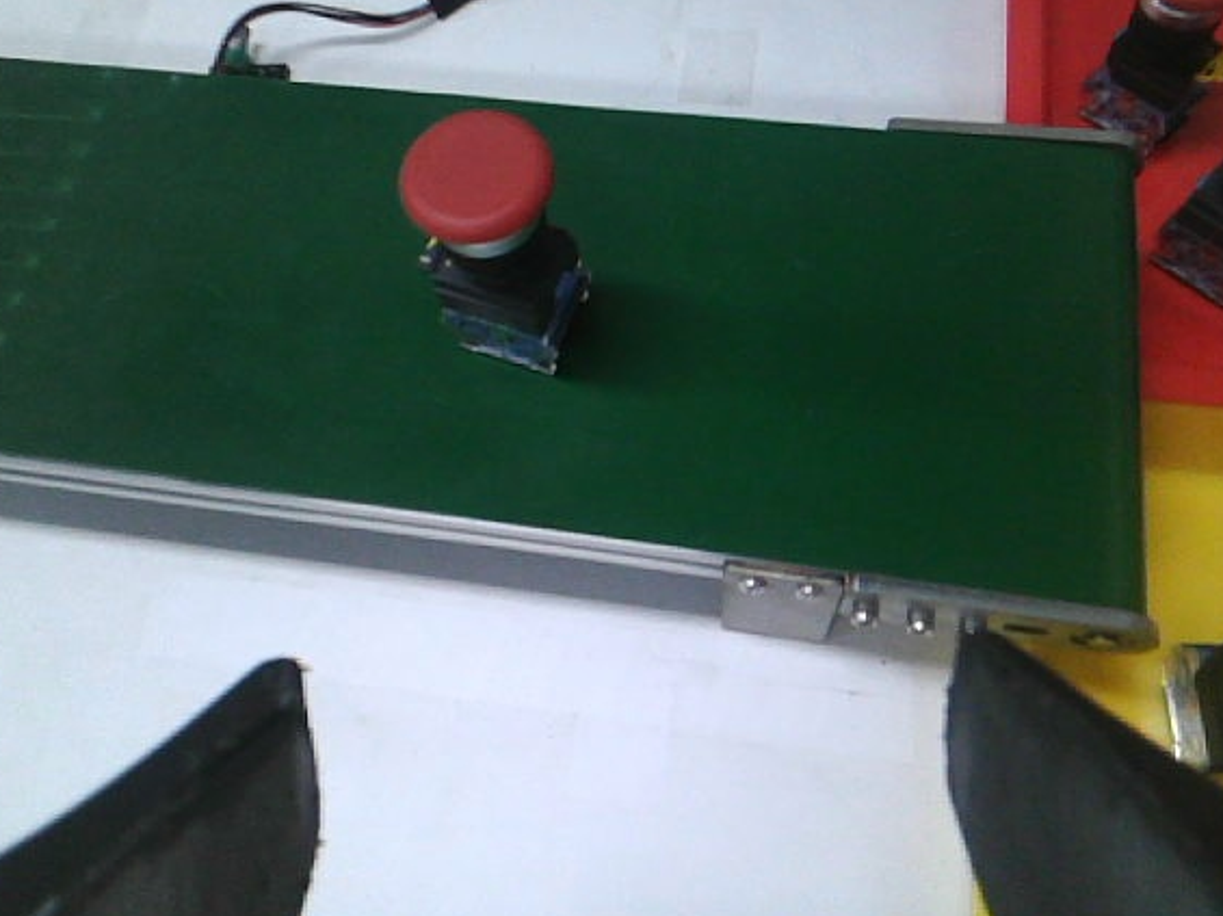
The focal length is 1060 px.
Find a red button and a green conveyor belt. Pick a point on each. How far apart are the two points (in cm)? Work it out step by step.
Red button: at (479, 169), depth ≈ 25.9 cm
Green conveyor belt: at (853, 341), depth ≈ 31.5 cm
Difference in the image plane ≈ 11.0 cm
Depth difference = 31.5 - 25.9 = 5.6 cm
Straight-line distance = sqrt(difference in the image plane^2 + depth difference^2) = sqrt(11.0^2 + 5.6^2) = 12.3 cm
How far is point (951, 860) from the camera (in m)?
0.323
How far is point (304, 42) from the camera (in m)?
0.472
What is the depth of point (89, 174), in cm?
36.3
